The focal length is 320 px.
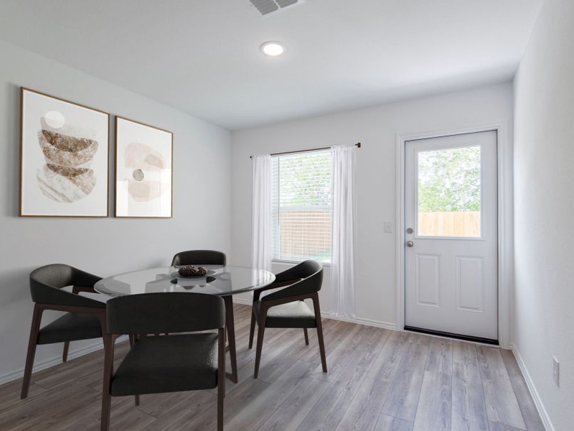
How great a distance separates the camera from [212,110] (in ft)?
12.6

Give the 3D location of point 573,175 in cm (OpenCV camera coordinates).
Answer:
(132, -18, 150)

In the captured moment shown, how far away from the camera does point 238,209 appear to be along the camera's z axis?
4619 mm

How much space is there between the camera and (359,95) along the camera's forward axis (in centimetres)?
336

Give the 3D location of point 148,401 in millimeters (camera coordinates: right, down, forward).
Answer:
(-917, 1229, 2097)

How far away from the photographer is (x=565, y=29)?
160 cm

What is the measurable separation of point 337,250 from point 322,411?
6.63 ft

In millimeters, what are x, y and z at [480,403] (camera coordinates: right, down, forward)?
(1266, 1229, 2119)

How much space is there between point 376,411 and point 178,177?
3080 millimetres

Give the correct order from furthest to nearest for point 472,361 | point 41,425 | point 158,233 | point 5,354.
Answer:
1. point 158,233
2. point 472,361
3. point 5,354
4. point 41,425

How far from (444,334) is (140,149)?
3701mm

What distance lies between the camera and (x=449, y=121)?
3.29 metres

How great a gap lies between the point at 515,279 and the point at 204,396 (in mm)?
2810

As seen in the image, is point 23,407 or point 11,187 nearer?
point 23,407

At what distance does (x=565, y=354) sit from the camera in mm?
1623

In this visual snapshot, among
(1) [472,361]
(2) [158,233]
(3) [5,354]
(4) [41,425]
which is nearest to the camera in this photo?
(4) [41,425]

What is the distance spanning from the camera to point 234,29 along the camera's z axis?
2186mm

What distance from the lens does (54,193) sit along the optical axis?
2587mm

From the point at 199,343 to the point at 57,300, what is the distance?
39.9 inches

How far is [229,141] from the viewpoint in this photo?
4.69 meters

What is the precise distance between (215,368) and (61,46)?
2576 mm

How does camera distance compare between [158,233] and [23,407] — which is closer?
[23,407]

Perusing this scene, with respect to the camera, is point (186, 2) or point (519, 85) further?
point (519, 85)
